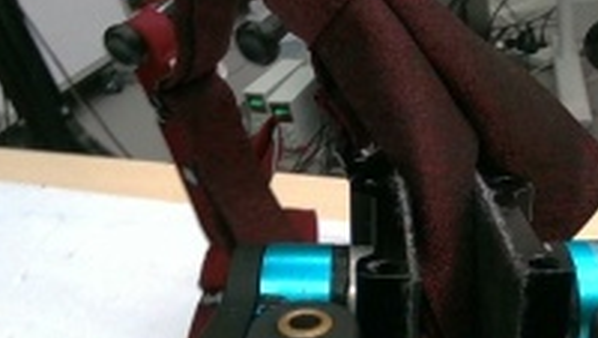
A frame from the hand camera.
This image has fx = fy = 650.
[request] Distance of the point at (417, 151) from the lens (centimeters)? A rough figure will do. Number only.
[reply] 9
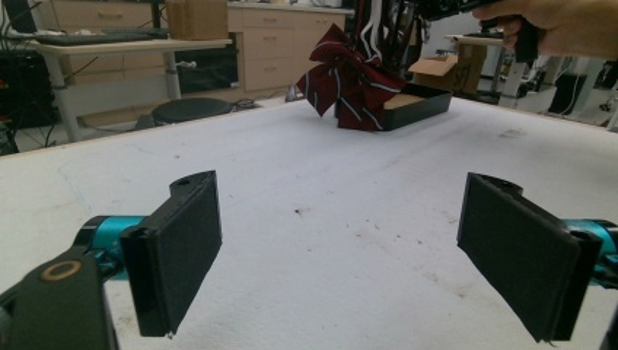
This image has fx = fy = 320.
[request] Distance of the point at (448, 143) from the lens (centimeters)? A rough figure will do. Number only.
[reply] 38
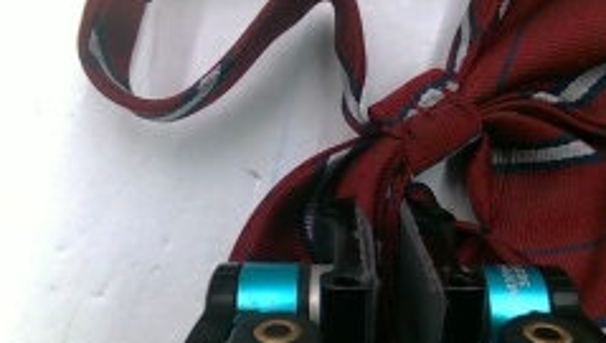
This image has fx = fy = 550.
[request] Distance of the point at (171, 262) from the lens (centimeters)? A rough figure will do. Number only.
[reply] 12
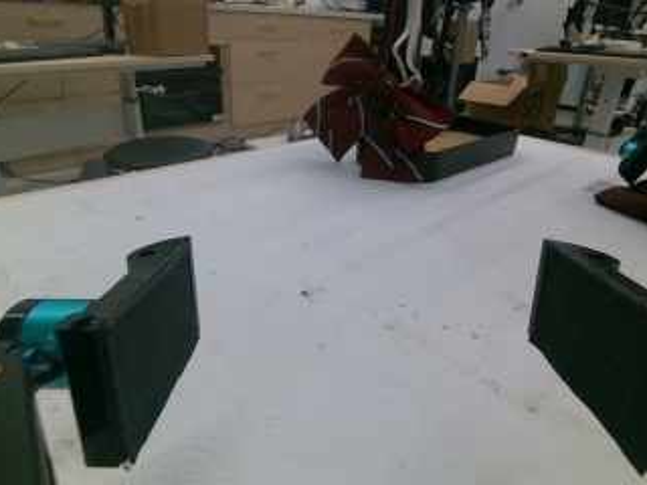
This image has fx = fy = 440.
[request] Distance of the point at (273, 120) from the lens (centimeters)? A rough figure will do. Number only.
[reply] 303
